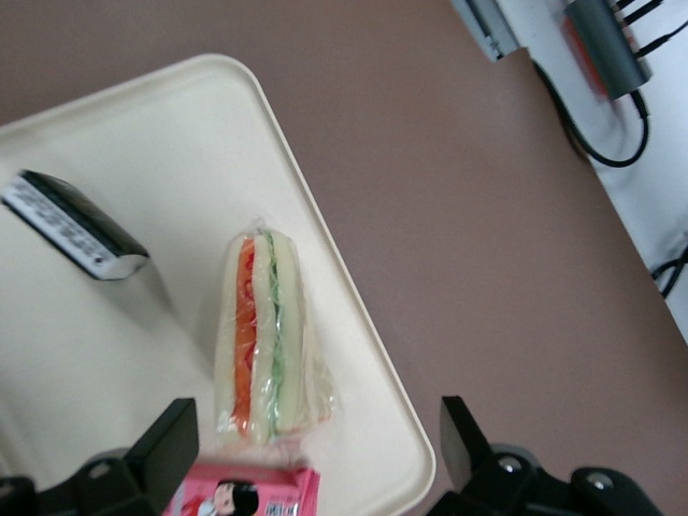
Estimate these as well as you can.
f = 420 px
How distant is the point at (281,341) from the point at (269,19) in cm? No need to be exact.
My estimate is 25 centimetres.
Locate a small black packet and estimate the distance from the camera (cm).
(71,226), 24 centimetres
Work out how far the sandwich is from the camera's viewpoint. (in cm) No need to be exact.
24 centimetres from the camera.
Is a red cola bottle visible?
No
Locate a pink snack pack and estimate the distance from the camera (cm).
(249,495), 28 centimetres
